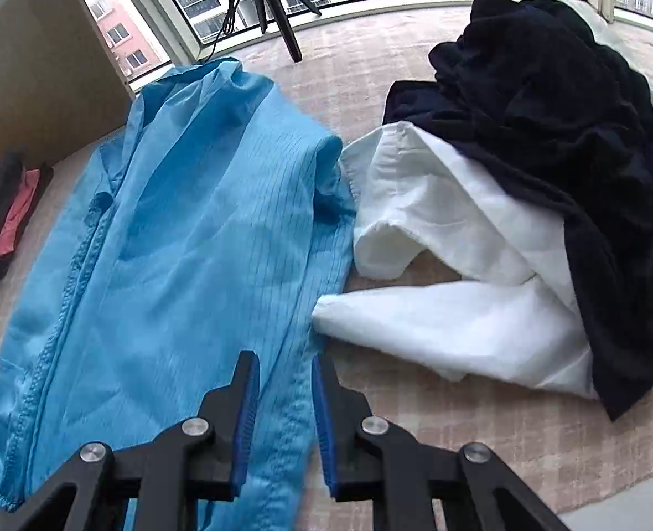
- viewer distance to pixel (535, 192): 0.17 m
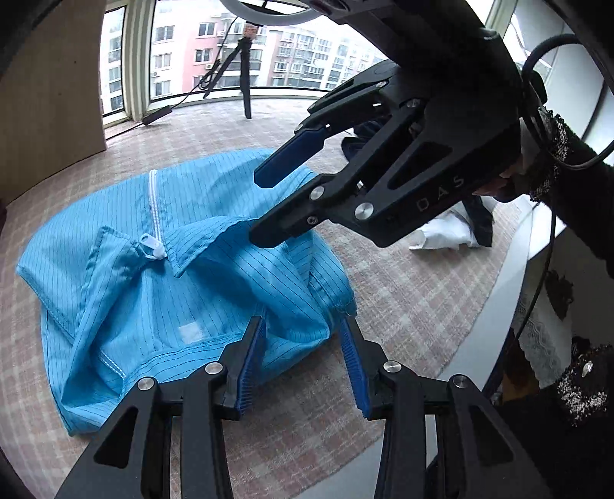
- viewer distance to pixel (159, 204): 0.19 m
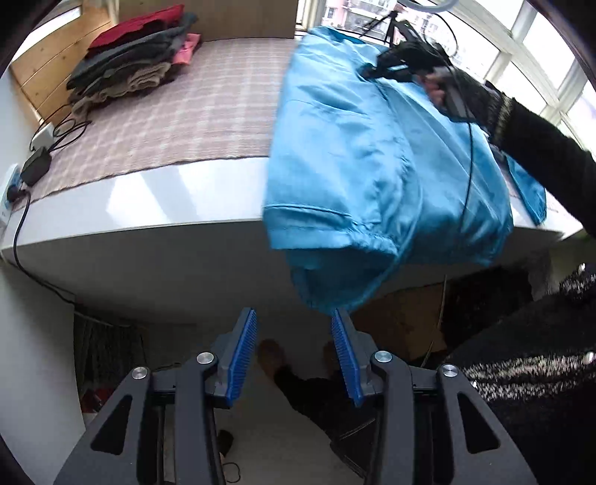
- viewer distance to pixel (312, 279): 0.25 m
